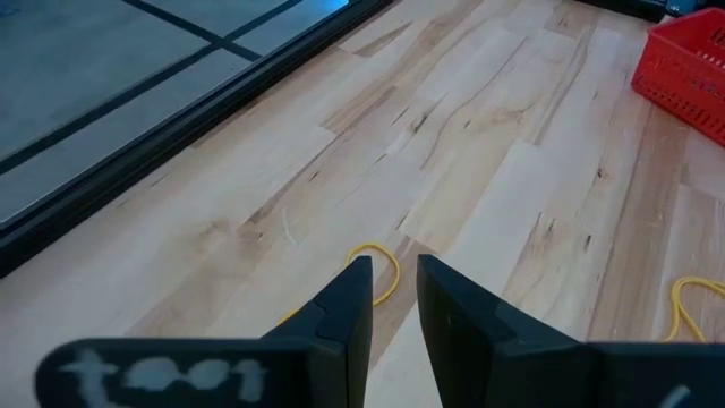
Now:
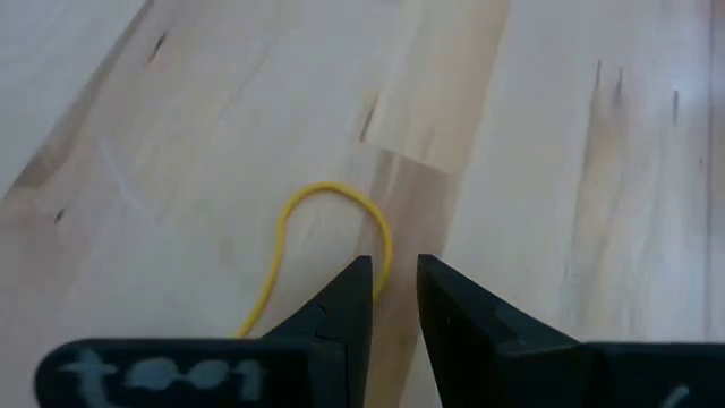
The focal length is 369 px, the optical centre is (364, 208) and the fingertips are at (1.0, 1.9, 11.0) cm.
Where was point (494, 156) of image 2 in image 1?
[464, 249]
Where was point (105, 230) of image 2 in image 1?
[275, 245]
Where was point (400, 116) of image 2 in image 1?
[418, 222]
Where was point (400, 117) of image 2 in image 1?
[418, 222]
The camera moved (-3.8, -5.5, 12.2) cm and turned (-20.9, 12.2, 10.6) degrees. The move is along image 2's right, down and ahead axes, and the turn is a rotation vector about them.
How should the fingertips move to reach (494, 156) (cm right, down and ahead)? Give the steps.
Match in image 1: (464, 249)
Lens distortion: small
Corrected for the turn = (464, 249) rotated by (20.9, -12.2, -10.6) degrees = (378, 101)
Parallax in x = 378 - 494 = -116 px
Pixels from centre = 378 - 364 = 14 px
Depth = (focal length * move right - pixels from centre * move ahead) / parallax = (369 * (-3.8) - 14 * 12.2) / (-116) = (-1402.2 - 170.8) / (-116) = -1573 / (-116) = 13.6 cm
Right of the camera = (x - centre x) * depth / focal length = (494 - 364) * 13.6 / 369 = 4.8 cm
Down from the camera = (y - centre y) * depth / focal length = (156 - 208) * 13.6 / 369 = -1.9 cm
Offset = (right, down, depth) - fingertips = (4.8, -1.9, 13.6) - (1.0, 1.9, 11.0) = (3.8, -3.8, 2.6) cm
Between the fingers? no
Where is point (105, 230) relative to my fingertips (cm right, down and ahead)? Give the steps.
Match in image 1: (275, 245)
Lens distortion: small
Corrected for the turn = (275, 245) rotated by (20.9, -12.2, -10.6) degrees = (179, 131)
Parallax in y = 131 - 230 = -99 px
Pixels from centre = 131 - 208 = -77 px
Depth = (focal length * move down - pixels from centre * move ahead) / parallax = (369 * (-5.5) - (-77) * 12.2) / (-99) = (-2029.5 - (-939.4)) / (-99) = -1090.1 / (-99) = 11.0 cm
Right of the camera = (x - centre x) * depth / focal length = (105 - 364) * 11.0 / 369 = -7.7 cm
Down from the camera = (y - centre y) * depth / focal length = (230 - 208) * 11.0 / 369 = 0.7 cm
Offset = (right, down, depth) - fingertips = (-7.7, 0.7, 11.0) - (1.0, 1.9, 11.0) = (-8.7, -1.2, 0.0) cm
Between the fingers? no
